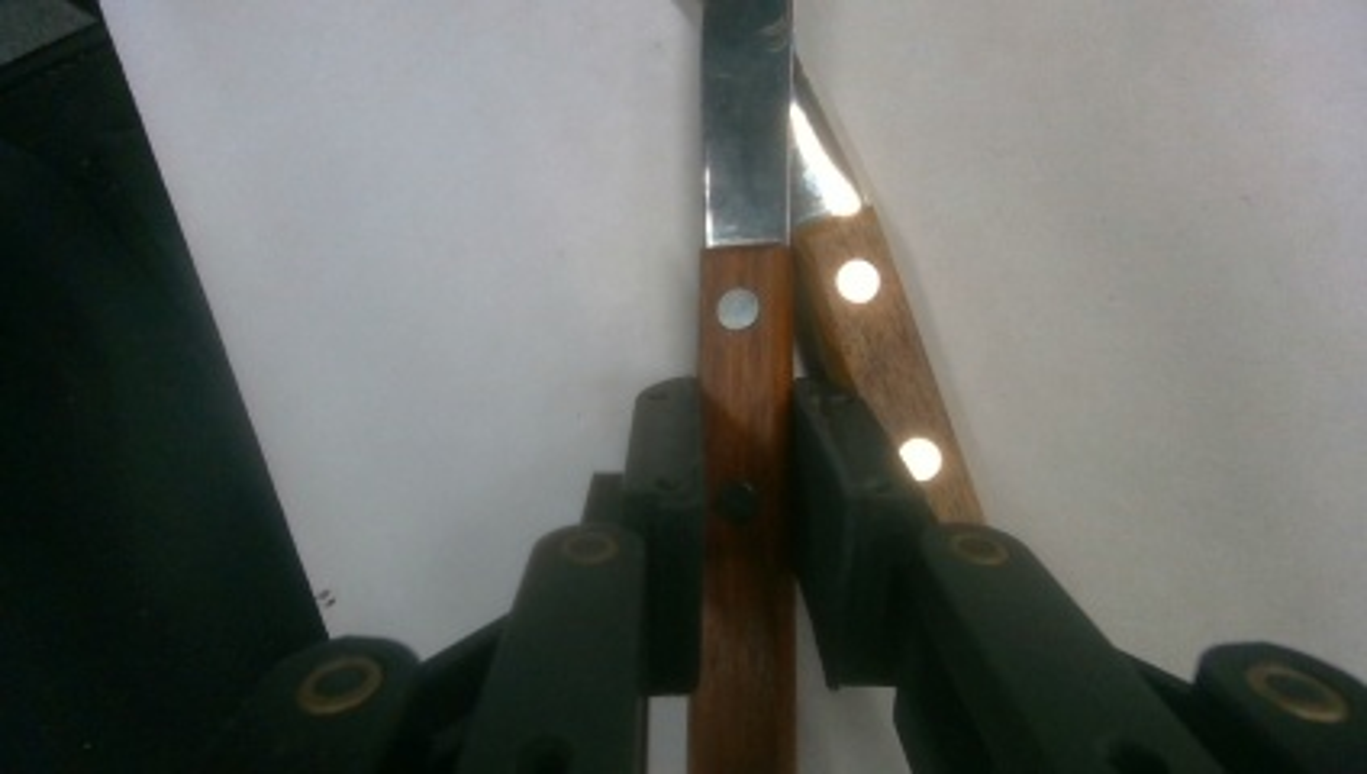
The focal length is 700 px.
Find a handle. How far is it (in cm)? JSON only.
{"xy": [872, 349], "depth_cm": 9.9}
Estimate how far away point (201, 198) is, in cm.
12.0
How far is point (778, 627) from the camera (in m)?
0.082
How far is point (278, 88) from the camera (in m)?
0.121
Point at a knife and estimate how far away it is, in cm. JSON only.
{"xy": [743, 714], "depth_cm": 8.1}
